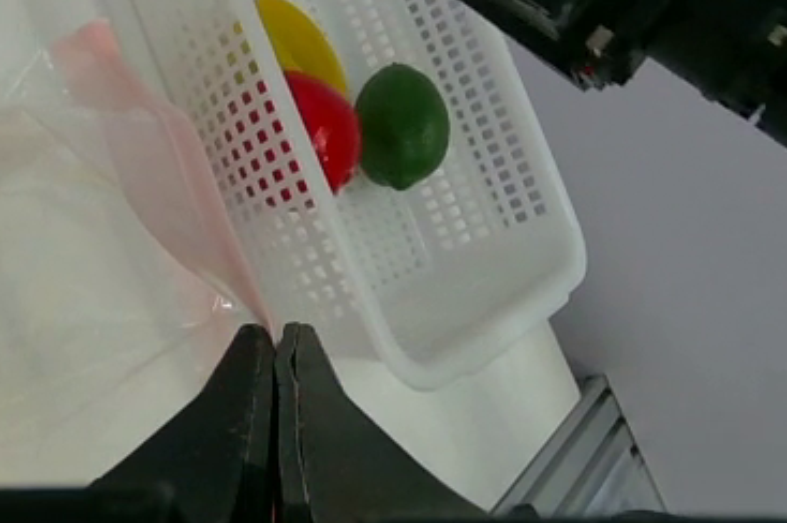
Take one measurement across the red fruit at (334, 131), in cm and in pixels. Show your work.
True span ~ 6.0 cm
Opposite edges: (311, 77), (353, 175)
Apparent span = sqrt((353 - 311)**2 + (175 - 77)**2) = 107 px
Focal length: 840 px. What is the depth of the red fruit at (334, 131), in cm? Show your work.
Distance = focal length * true span / apparent span = 840 * 6.0 / 107 = 47.1 cm
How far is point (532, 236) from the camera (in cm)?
58.2
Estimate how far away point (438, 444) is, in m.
0.566
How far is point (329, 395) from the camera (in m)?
0.110
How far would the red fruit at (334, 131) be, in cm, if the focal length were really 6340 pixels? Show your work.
Distance = focal length * true span / apparent span = 6340 * 6.0 / 107 = 355.5 cm
